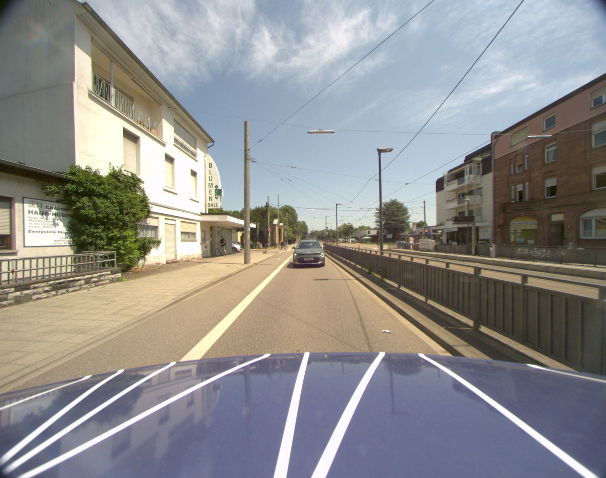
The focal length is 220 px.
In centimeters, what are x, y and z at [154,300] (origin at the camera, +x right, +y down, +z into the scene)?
(-413, 171, 627)

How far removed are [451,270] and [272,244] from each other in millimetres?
29565

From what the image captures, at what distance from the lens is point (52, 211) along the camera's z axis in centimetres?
755

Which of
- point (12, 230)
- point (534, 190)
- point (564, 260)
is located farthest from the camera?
point (534, 190)

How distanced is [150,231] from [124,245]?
9.14ft

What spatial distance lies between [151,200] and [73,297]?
23.7 ft

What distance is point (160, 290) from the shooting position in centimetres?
743

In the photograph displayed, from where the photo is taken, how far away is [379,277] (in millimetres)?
7646

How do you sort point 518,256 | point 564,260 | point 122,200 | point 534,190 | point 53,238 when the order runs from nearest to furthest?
point 53,238 < point 122,200 < point 564,260 < point 518,256 < point 534,190

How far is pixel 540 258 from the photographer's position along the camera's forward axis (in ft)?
42.0

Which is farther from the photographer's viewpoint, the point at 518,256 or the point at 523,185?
the point at 523,185

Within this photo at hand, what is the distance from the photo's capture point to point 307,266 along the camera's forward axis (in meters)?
11.9

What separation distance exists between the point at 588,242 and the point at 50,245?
3401 cm

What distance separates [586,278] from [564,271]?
813 mm

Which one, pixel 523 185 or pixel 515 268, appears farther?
pixel 523 185

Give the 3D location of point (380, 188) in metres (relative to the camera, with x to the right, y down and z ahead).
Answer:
(2.78, -1.78, 7.92)

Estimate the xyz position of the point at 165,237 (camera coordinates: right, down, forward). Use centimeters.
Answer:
(-822, -9, 1353)

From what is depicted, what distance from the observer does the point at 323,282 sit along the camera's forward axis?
28.8 ft

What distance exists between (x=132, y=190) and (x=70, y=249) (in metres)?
3.84

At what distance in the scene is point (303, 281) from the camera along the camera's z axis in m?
8.90

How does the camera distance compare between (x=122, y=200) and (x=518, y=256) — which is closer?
(x=122, y=200)

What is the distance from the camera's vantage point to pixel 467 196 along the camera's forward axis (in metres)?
29.7

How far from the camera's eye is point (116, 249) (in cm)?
916
